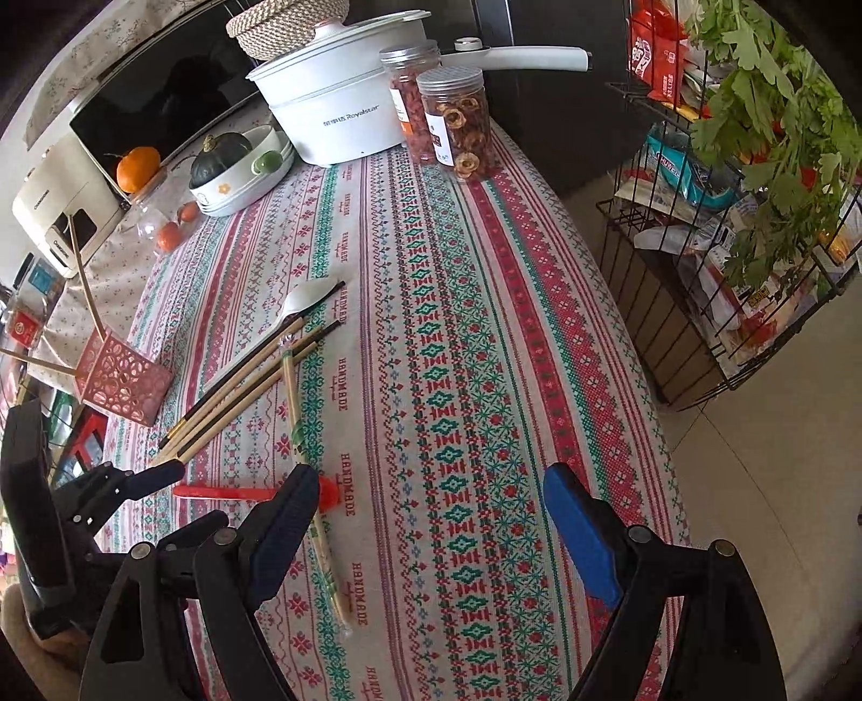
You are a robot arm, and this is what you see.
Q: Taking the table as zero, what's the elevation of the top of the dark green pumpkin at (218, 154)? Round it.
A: 14cm
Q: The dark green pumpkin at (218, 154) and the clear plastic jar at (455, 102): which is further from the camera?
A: The dark green pumpkin
